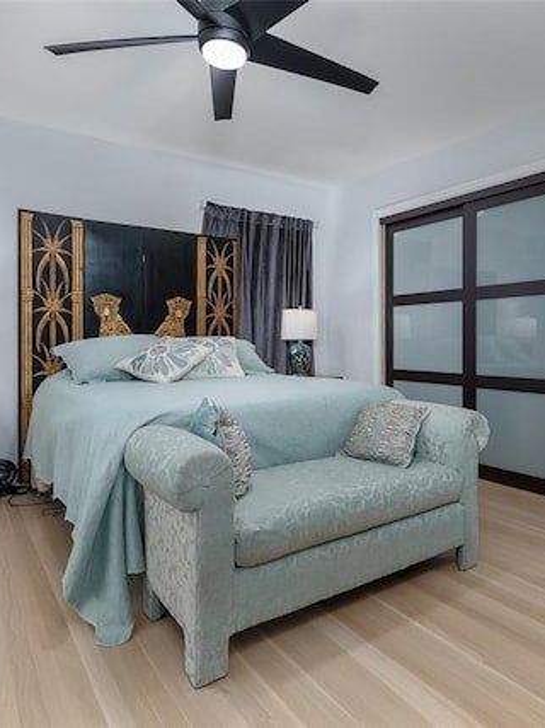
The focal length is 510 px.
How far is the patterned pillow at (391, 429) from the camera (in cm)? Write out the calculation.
Opposite edges: (396, 400), (375, 462)
Physical size ≈ 30.2 cm
Size in pixels = √((396 − 375)² + (462 − 400)²) = 65 px
Depth = focal length × physical size / size in pixels = 510 × 30.2 / 65 = 237.0 cm
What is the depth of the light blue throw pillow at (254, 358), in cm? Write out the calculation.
Opposite edges: (236, 339), (265, 374)
Physical size ≈ 32.2 cm
Size in pixels = √((265 − 236)² + (374 − 339)²) = 45 px
Depth = focal length × physical size / size in pixels = 510 × 32.2 / 45 = 364.9 cm
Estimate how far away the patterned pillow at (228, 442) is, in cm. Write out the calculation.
Opposite edges: (196, 409), (250, 486)
Physical size ≈ 35.7 cm
Size in pixels = √((250 − 196)² + (486 − 409)²) = 94 px
Depth = focal length × physical size / size in pixels = 510 × 35.7 / 94 = 193.7 cm
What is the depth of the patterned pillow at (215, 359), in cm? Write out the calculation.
Opposite edges: (186, 374), (244, 374)
Physical size ≈ 38.1 cm
Size in pixels = 244 − 186 = 58 px
Depth = focal length × physical size / size in pixels = 510 × 38.1 / 58 = 335.0 cm
